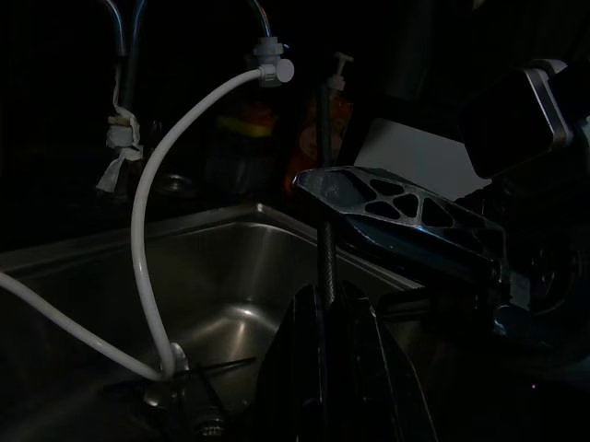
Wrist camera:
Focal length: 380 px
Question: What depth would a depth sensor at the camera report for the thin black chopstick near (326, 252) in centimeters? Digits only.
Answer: 10.2

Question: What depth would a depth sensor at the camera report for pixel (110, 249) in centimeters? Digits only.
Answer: 41.8

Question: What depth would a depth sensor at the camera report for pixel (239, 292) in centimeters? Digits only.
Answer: 61.3

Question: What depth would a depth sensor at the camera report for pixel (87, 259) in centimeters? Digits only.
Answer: 39.6

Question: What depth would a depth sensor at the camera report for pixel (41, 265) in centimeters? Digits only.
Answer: 35.9

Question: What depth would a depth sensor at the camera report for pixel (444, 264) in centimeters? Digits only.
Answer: 11.4

